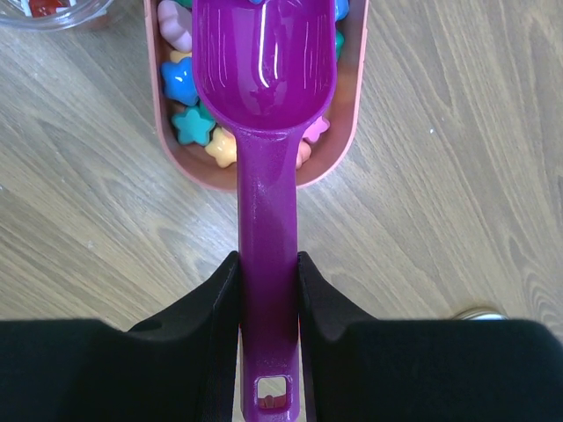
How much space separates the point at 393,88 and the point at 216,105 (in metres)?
0.148

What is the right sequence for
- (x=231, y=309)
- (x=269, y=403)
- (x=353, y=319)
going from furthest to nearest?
(x=269, y=403) > (x=231, y=309) > (x=353, y=319)

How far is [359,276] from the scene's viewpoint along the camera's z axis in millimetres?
286

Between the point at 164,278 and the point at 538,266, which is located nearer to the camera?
the point at 164,278

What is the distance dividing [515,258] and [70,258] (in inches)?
14.56

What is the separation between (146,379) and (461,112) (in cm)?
26.1

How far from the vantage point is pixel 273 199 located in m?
0.124

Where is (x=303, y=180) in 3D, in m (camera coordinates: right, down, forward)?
(0.011, -0.018, 0.194)

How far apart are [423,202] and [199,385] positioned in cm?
24.2

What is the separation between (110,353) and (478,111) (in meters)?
0.276

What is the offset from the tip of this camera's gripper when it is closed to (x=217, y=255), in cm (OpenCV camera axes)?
(-4.1, 1.1, 9.9)

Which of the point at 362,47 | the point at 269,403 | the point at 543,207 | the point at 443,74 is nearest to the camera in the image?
the point at 269,403

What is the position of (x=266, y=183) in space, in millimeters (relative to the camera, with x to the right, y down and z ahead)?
(-6, -11, 123)

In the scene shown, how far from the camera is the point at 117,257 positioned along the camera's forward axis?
0.760ft

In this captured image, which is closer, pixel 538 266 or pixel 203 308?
pixel 203 308

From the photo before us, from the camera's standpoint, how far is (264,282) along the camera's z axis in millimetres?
123

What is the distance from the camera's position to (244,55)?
0.127m

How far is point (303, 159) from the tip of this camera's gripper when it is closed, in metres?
0.079

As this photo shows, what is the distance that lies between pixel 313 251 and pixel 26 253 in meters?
0.193

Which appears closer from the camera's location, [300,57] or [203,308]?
[203,308]

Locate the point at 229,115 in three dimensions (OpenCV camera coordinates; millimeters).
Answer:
(-19, -34, 122)

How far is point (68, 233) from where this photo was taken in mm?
218

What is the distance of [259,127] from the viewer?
12.1 cm

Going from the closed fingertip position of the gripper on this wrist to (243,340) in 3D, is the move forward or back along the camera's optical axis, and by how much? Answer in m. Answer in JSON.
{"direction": "back", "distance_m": 0.024}

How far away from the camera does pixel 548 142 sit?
27.2cm

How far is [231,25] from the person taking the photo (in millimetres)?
125

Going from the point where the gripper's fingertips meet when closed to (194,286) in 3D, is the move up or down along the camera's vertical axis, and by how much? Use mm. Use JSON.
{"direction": "down", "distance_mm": 35}
